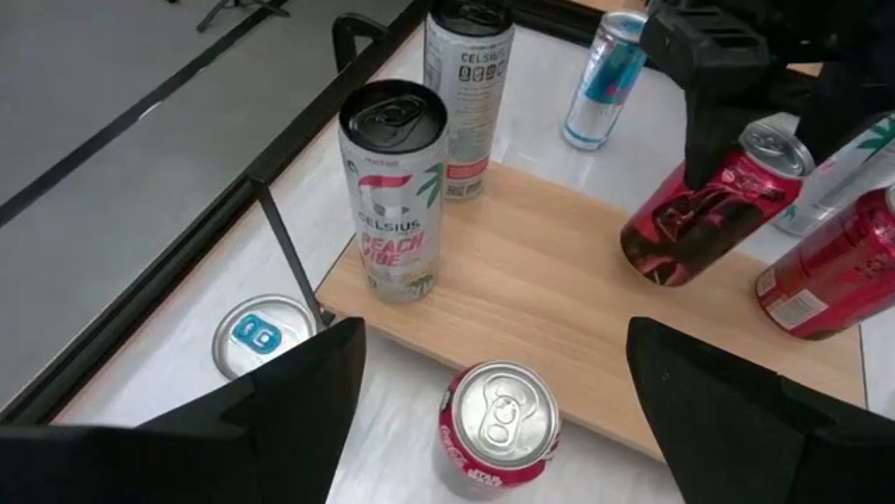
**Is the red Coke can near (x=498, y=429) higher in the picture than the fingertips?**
No.

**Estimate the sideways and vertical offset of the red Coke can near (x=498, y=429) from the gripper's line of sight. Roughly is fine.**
Right by 1 centimeter, then down by 10 centimeters.

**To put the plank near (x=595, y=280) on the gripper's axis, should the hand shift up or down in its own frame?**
Move down.

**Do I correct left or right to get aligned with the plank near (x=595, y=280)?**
Right.

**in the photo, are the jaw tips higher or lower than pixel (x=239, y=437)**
In the photo, the jaw tips appear higher than pixel (x=239, y=437).

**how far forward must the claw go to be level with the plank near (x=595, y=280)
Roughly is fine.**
Roughly 24 centimeters.

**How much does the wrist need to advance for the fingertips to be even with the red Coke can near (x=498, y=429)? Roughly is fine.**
Roughly 9 centimeters.

